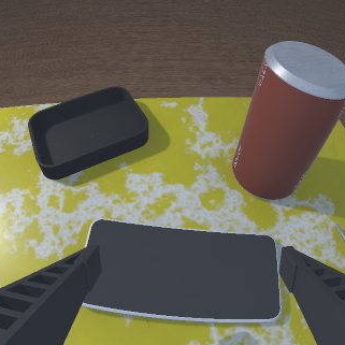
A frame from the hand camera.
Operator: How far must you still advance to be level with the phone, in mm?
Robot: 51 millimetres
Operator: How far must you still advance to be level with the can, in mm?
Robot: 47 millimetres
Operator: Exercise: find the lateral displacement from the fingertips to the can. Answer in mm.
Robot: 63 millimetres right
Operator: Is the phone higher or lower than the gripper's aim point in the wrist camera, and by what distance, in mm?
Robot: 36 millimetres down
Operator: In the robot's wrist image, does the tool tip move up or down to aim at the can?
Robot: Up
